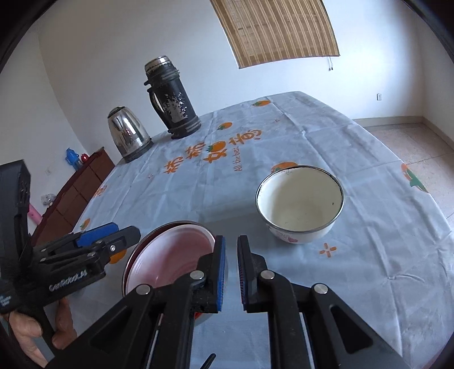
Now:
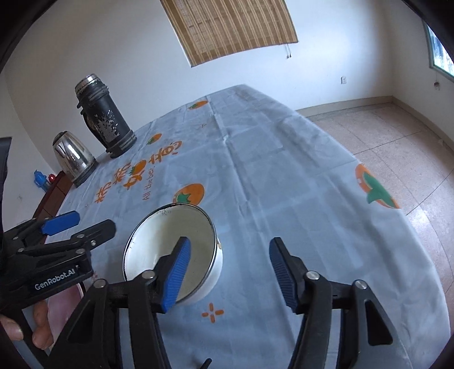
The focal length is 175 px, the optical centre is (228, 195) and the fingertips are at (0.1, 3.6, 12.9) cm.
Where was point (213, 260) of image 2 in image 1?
[342, 206]
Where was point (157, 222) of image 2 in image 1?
[279, 179]
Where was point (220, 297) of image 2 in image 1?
[331, 238]
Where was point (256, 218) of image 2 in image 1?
[346, 187]
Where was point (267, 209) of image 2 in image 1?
[352, 183]
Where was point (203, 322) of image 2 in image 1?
[321, 258]
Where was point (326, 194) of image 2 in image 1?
[386, 178]
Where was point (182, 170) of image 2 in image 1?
[272, 152]
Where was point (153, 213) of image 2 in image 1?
[278, 172]
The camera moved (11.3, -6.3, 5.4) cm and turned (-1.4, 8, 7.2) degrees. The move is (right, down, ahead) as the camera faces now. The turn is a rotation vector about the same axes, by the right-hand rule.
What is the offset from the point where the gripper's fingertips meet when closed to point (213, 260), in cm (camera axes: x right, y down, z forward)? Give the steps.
In image 1: (342, 206)
Lens distortion: too large to triangulate
Estimated depth ≈ 12.3 cm
Right of the camera ≈ -1.1 cm
Down from the camera ≈ 4.8 cm
Offset = (right, down, depth) − fingertips = (-1.1, 4.8, 12.3) − (0.1, 3.6, 12.9) = (-1.2, 1.2, -0.6) cm
Would closing now pinch that exact spot? yes
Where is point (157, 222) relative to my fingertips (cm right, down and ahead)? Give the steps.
In image 1: (279, 179)
Lens distortion: too large to triangulate
Estimated depth ≈ 18.0 cm
Right of the camera ≈ -7.9 cm
Down from the camera ≈ 3.0 cm
Offset = (right, down, depth) − fingertips = (-7.9, 3.0, 18.0) − (0.1, 3.6, 12.9) = (-8.0, -0.6, 5.1) cm
Would closing now pinch that exact spot? no
